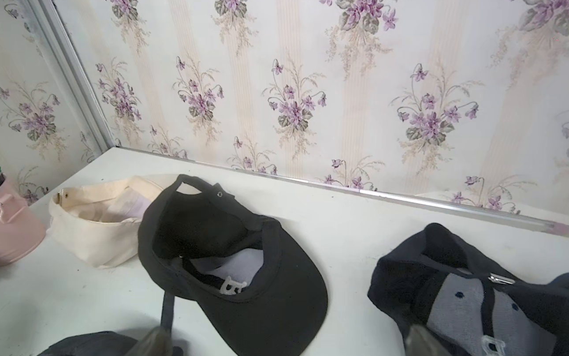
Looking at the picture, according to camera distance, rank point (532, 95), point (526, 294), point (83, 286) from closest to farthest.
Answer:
point (526, 294) < point (532, 95) < point (83, 286)

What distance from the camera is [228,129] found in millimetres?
635

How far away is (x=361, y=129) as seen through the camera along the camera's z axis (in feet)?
1.745

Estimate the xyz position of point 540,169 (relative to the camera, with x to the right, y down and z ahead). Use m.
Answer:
(0.395, -0.013, 0.462)

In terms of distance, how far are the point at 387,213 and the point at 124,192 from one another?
0.475 m

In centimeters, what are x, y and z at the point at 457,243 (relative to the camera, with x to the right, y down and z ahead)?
(20.2, 7.1, 35.1)

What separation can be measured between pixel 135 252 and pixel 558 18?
63.0 cm

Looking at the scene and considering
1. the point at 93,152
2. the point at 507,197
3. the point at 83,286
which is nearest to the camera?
the point at 83,286

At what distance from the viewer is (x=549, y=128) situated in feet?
1.400

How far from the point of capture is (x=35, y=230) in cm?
51.0

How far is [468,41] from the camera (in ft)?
1.334

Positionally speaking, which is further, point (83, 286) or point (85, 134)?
point (85, 134)

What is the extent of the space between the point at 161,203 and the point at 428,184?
0.450 metres

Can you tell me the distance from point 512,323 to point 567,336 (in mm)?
57

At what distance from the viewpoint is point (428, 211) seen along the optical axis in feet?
1.657

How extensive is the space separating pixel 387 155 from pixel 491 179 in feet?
0.555

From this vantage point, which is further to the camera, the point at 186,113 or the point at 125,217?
the point at 186,113

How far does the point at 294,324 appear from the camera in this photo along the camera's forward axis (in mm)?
359

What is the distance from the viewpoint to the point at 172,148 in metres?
0.724

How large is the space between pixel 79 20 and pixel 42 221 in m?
0.393

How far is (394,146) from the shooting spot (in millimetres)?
528

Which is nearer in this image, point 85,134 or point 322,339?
point 322,339

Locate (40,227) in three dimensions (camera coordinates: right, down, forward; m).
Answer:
(-0.434, 0.082, 0.522)
